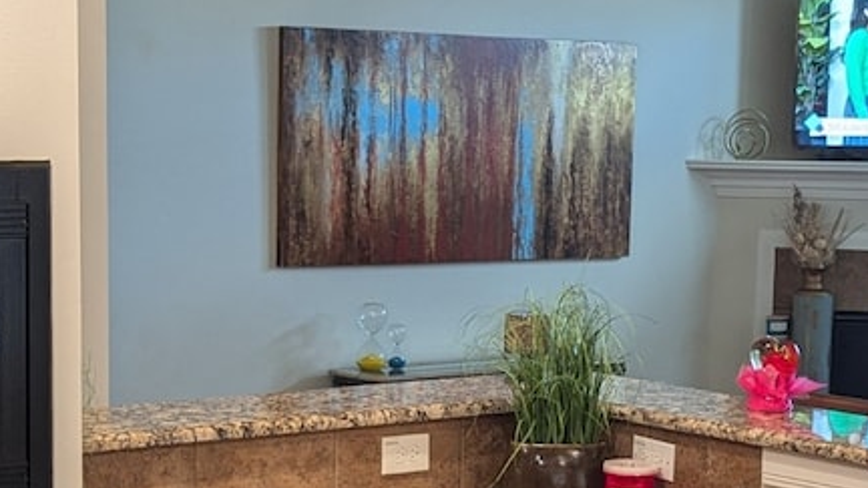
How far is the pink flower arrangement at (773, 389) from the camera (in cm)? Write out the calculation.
Endpoints: (736, 385), (819, 385)
True size ≈ 17.3 cm
Apparent size = 819 − 736 = 83 px
Focal length ≈ 1990 px
Depth = focal length × true size ÷ apparent size = 1990 × 17.3 ÷ 83 = 414.8 cm
